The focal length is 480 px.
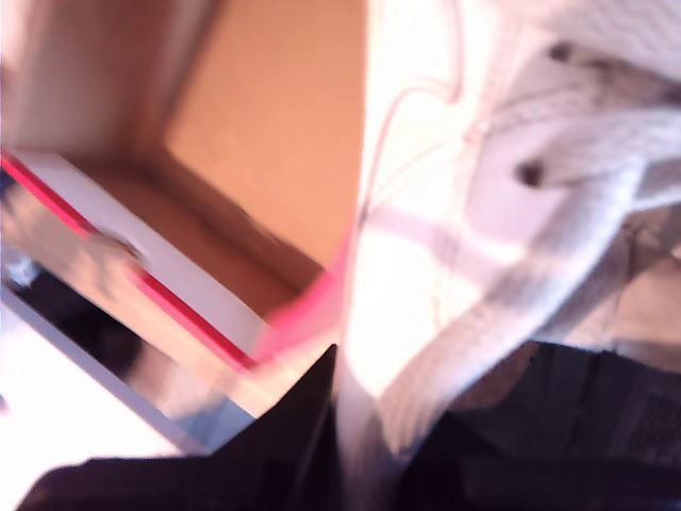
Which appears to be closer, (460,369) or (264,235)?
(460,369)

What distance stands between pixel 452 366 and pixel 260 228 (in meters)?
0.304

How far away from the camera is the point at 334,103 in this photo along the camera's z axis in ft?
1.089

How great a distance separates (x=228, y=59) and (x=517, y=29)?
32.5 centimetres

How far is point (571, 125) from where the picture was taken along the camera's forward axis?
0.070 metres

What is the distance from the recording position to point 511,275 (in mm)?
70

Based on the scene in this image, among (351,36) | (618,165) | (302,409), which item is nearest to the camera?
(618,165)

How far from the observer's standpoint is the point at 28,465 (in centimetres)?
46.1

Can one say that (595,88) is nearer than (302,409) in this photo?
Yes

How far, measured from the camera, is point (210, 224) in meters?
0.376

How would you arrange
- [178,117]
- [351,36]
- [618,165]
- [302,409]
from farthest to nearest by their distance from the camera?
[178,117], [351,36], [302,409], [618,165]

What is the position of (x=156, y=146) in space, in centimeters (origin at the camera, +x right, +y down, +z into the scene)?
(-15.1, -8.7, 38.7)

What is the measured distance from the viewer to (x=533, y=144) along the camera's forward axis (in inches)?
2.76

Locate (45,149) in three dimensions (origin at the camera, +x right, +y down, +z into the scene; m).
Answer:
(-0.195, -0.069, 0.315)

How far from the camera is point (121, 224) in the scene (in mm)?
314

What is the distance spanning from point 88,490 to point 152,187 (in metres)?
0.358

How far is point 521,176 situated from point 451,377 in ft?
0.102

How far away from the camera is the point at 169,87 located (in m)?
0.368

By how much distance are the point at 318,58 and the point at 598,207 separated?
29.8 cm

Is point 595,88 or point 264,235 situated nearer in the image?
point 595,88

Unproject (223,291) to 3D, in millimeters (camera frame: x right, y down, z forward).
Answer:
(-81, 24, 320)

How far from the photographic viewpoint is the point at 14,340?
459 mm

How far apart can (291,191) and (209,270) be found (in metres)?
0.081
